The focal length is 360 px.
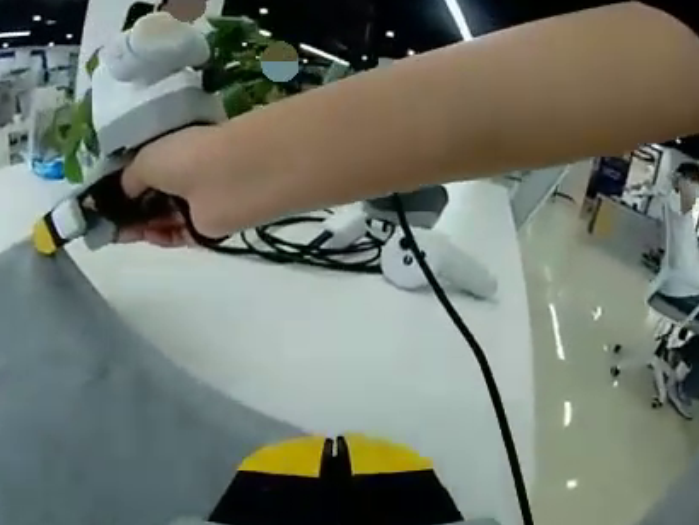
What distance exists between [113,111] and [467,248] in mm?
516

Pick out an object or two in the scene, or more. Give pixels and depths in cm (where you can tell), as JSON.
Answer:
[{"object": "glossy pale floor", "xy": [578, 351], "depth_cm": 188.9}, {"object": "wheeled office chair", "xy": [681, 351]}]

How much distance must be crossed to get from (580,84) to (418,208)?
42.8cm

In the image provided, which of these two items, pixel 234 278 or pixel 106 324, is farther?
pixel 234 278

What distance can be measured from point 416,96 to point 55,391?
248mm

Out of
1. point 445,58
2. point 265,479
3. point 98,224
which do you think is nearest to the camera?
point 265,479

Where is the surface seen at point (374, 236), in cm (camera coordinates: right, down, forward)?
(3.2, -3.5, 47.5)

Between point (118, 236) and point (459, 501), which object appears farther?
point (118, 236)

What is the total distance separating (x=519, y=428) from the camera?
212 millimetres

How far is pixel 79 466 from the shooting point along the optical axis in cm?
12.3

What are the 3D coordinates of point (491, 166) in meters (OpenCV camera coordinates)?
(0.057, -0.039, 0.135)

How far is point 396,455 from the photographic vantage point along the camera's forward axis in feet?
0.298

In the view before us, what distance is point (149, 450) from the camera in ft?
0.478

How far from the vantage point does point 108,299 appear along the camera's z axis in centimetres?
25.9

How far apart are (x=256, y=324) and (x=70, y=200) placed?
0.552 ft

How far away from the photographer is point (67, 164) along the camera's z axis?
400mm

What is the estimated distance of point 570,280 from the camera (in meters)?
2.944

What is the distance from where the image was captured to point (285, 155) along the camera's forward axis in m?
0.142
